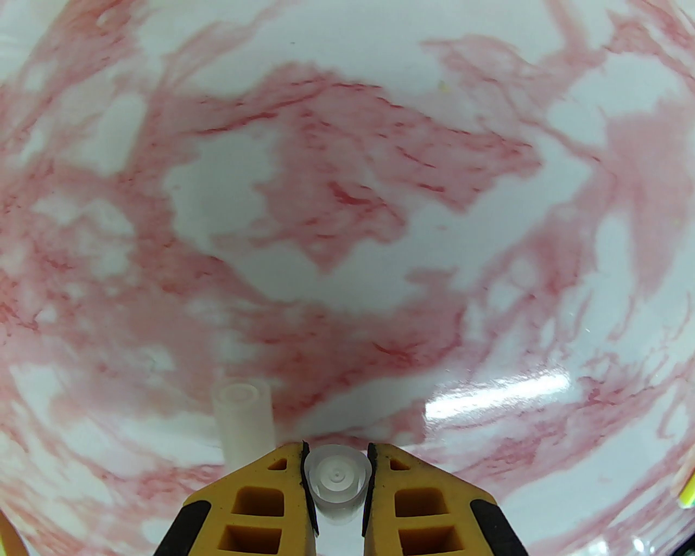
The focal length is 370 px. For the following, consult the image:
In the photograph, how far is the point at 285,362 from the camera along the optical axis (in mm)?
91

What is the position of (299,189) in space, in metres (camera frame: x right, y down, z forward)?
(-0.008, -0.020, 0.080)

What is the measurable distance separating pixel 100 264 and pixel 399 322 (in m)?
0.08

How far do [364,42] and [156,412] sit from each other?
11.6 centimetres

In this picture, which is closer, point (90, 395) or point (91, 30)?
point (91, 30)

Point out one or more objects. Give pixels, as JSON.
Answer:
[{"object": "clear cap", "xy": [337, 483]}]

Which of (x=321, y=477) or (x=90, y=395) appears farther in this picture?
(x=90, y=395)

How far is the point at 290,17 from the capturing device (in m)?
0.07

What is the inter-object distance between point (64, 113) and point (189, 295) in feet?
0.22

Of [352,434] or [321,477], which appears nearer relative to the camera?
[321,477]

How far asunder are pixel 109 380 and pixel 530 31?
0.514 ft

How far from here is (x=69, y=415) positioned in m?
0.10

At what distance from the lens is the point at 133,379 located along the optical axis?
0.09m

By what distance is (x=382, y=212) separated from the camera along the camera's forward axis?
3.17 inches

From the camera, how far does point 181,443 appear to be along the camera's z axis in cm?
10.0

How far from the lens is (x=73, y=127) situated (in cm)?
7.5

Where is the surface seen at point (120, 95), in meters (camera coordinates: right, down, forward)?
(-0.057, -0.048, 0.073)

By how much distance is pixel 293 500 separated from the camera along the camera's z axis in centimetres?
6.4
